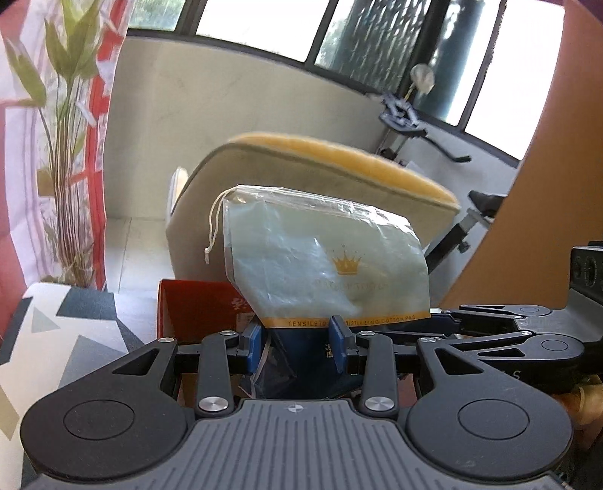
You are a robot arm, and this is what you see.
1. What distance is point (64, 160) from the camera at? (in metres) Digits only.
0.380
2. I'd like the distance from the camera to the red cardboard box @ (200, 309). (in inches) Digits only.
13.6
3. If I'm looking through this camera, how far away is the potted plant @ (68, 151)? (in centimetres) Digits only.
38.3
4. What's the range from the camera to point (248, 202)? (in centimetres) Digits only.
16.2
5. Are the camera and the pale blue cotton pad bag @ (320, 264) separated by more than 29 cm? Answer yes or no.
no
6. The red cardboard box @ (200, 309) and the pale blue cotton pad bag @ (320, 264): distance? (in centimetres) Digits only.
23.8
